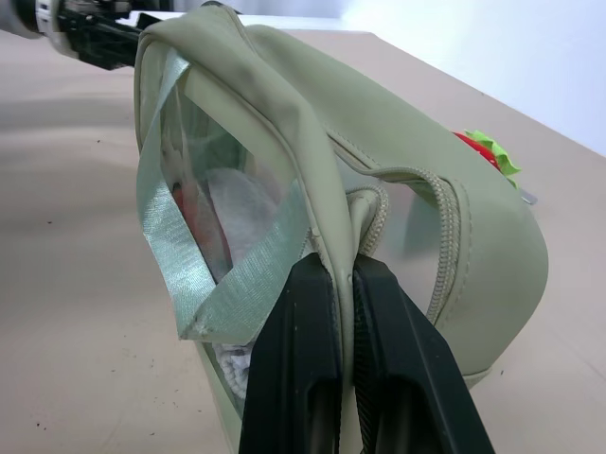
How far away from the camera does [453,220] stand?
0.09 meters

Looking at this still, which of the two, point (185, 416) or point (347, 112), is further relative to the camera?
point (185, 416)

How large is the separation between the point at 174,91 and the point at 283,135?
0.319ft

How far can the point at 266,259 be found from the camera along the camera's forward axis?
0.12 m

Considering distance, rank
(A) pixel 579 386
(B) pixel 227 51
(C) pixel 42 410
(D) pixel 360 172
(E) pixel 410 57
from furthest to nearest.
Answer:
(E) pixel 410 57 → (A) pixel 579 386 → (C) pixel 42 410 → (B) pixel 227 51 → (D) pixel 360 172

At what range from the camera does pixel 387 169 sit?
106 millimetres

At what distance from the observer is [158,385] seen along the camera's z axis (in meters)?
0.20

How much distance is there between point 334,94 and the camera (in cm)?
14.2

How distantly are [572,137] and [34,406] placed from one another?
70.6 cm

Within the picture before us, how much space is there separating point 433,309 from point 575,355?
24.1 cm

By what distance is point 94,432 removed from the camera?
0.18 meters

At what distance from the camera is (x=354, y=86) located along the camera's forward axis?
0.14m

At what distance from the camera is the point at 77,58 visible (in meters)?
0.32

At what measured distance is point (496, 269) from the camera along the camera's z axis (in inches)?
3.62

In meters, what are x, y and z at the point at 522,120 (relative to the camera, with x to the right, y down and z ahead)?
(0.358, -0.172, 0.595)

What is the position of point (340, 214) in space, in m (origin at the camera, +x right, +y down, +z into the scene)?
(0.010, -0.003, 0.088)

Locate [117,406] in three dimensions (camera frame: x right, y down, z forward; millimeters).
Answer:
(-93, 92, 191)

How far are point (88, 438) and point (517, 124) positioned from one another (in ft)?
2.13

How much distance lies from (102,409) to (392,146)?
189 millimetres

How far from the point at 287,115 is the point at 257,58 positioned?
3.9cm

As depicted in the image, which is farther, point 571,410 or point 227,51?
point 571,410

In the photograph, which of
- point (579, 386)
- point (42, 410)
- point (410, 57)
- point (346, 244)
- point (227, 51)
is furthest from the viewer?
point (410, 57)

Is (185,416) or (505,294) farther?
(185,416)
